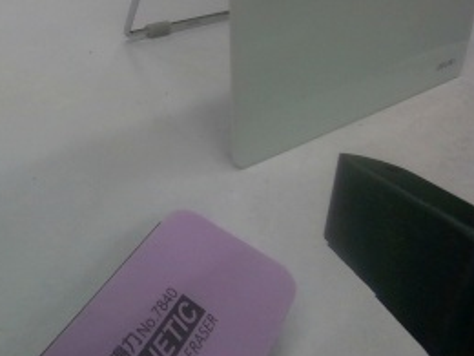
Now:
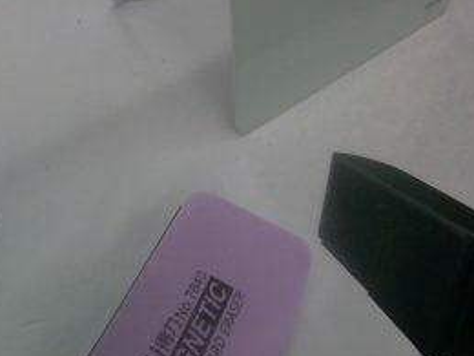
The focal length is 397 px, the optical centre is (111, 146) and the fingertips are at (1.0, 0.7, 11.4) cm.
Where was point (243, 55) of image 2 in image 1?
[241, 85]
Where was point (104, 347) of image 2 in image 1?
[53, 355]
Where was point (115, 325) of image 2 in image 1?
[69, 334]
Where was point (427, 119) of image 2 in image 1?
[438, 173]
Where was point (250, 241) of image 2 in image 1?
[230, 264]
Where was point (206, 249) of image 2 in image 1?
[181, 265]
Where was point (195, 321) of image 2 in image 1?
[158, 340]
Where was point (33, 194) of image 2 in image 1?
[19, 203]
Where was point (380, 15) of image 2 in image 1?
[388, 67]
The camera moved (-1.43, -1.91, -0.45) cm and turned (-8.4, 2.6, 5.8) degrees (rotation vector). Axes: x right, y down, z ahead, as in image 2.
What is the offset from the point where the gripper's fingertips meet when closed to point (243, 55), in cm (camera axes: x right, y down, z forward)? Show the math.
Match in image 1: (241, 85)
Lens distortion: small
Without the rotation = (241, 85) rotated by (8.4, -2.6, -5.8) degrees = (216, 13)
Parallax in y = 13 − 55 = -42 px
Pixels from centre = 13 − 146 = -133 px
Depth = (focal length × move down − pixels from centre × move ahead) ÷ parallax = (397 × (-1.91) − (-133) × (-0.45)) ÷ (-42) = (-758.27 − 59.85) ÷ (-42) = -818.12 ÷ (-42) = 19.5 cm
Right of the camera = (x − centre x) × depth ÷ focal length = (243 − 111) × 19.5 ÷ 397 = 6.5 cm
Down from the camera = (y − centre y) × depth ÷ focal length = (55 − 146) × 19.5 ÷ 397 = -4.5 cm
From the fingertips = (right, down, depth) − fingertips = (6.5, -4.5, 19.5) − (1.0, 0.7, 11.4) = (5.5, -5.2, 8.1) cm
Between the fingers? no
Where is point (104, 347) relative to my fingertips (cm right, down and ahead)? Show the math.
Match in image 1: (53, 355)
Lens distortion: small
Without the rotation = (53, 355) rotated by (8.4, -2.6, -5.8) degrees = (56, 292)
Parallax in y = 292 − 347 = -55 px
Pixels from centre = 292 − 146 = 146 px
Depth = (focal length × move down − pixels from centre × move ahead) ÷ parallax = (397 × (-1.91) − 146 × (-0.45)) ÷ (-55) = (-758.27 − (-65.7)) ÷ (-55) = -692.57 ÷ (-55) = 12.6 cm
Right of the camera = (x − centre x) × depth ÷ focal length = (104 − 111) × 12.6 ÷ 397 = -0.2 cm
Down from the camera = (y − centre y) × depth ÷ focal length = (347 − 146) × 12.6 ÷ 397 = 6.4 cm
From the fingertips = (right, down, depth) − fingertips = (-0.2, 6.4, 12.6) − (1.0, 0.7, 11.4) = (-1.2, 5.7, 1.2) cm
Between the fingers? no
